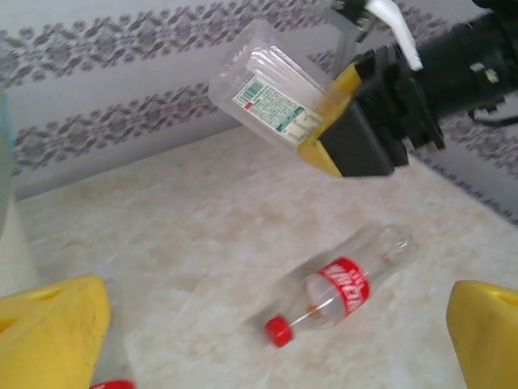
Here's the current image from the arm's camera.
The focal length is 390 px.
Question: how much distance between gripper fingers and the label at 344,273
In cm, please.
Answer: 38.0 cm.

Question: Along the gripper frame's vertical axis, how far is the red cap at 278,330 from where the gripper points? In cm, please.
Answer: Down by 27.3 cm.

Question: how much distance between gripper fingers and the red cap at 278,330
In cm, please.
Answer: 34.8 cm.

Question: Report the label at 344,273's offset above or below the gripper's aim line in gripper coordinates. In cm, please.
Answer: Down by 24.9 cm.

